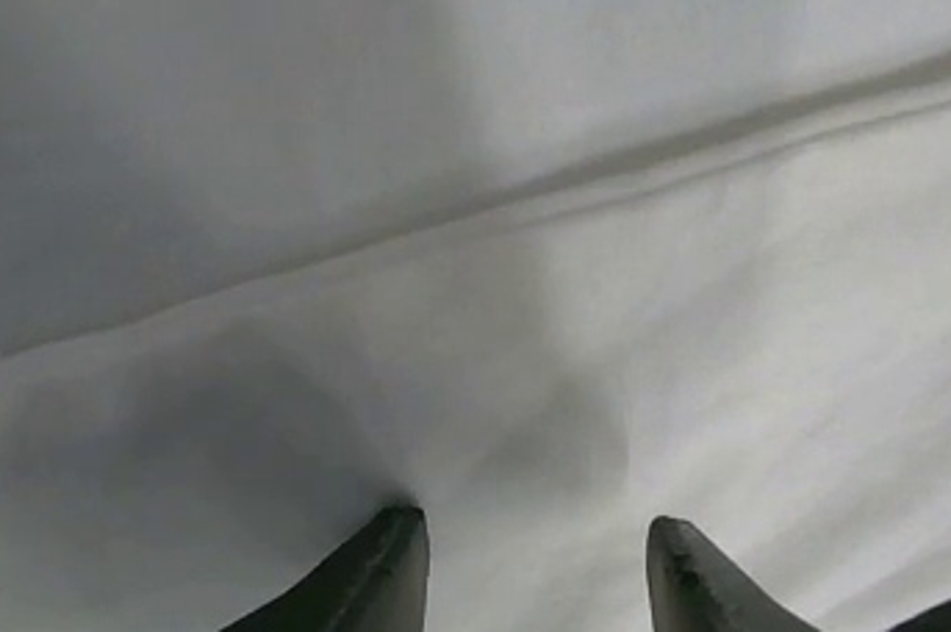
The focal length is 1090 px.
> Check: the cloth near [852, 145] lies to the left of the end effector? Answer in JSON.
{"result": false}
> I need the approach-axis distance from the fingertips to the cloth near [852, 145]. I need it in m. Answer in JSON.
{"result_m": 0.030}
